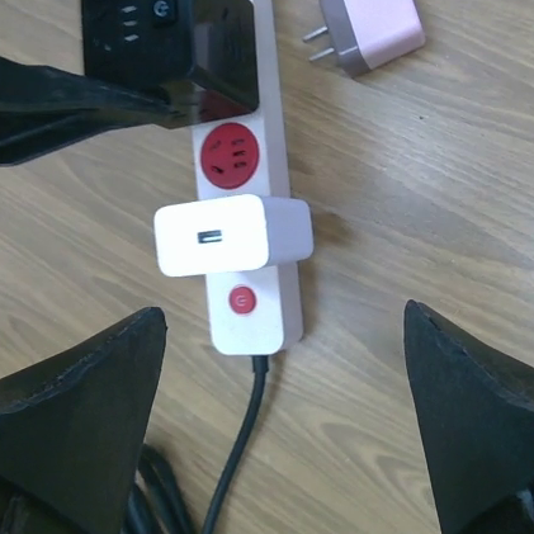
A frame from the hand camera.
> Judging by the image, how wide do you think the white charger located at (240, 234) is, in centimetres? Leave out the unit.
3
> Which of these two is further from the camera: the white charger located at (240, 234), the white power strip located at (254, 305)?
white power strip
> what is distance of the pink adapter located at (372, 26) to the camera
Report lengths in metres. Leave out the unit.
0.25
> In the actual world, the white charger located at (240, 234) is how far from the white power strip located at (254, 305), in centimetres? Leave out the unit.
7
